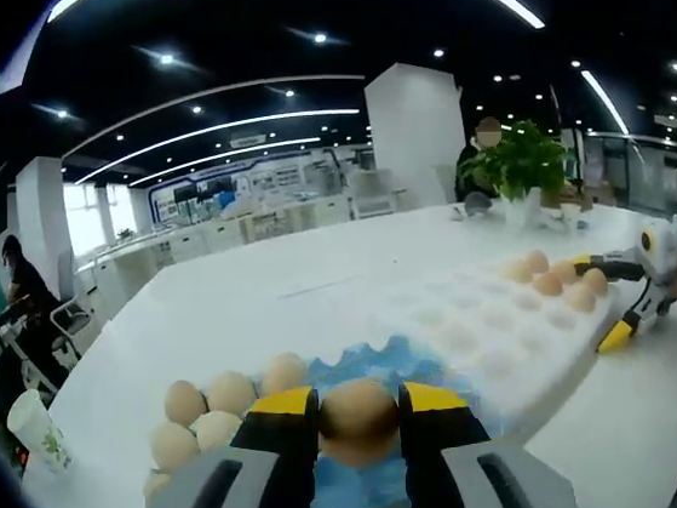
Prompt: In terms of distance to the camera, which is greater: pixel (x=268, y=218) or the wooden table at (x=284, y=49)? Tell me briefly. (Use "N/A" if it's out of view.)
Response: N/A

Prompt: Find the difference in distance from the camera, pixel (x=423, y=230) versus pixel (x=471, y=258). Answer in millimetres. Tell me briefly.
Response: Pixel (x=423, y=230) is farther by 288 mm.

Prompt: Could you estimate how far the potted plant at (x=517, y=161) is from the camera (millimetres)? Tell me briefly. (Use "N/A" if it's out of view.)
Response: That's 562 mm.

Prompt: Say the depth of the white table at (x=256, y=294). Answer in millimetres. Tell me briefly. (Use "N/A" if it's out of view.)
Response: Looks like 474 mm.

Prompt: Which is nearer in depth, the tan egg at (x=357, y=423) or pixel (x=349, y=244)? Tell me briefly. (Use "N/A" if it's out of view.)
Response: The tan egg at (x=357, y=423) is closer.

Prompt: Find the white foam egg tray. Give the pixel, then the depth in millimetres. (Use "N/A" if it's out of view.)
Response: (x=486, y=336), 198 mm

Prompt: which is nearer, pixel (x=247, y=355) or pixel (x=386, y=78)
Tell me briefly.
Response: Pixel (x=247, y=355), by the look of it.

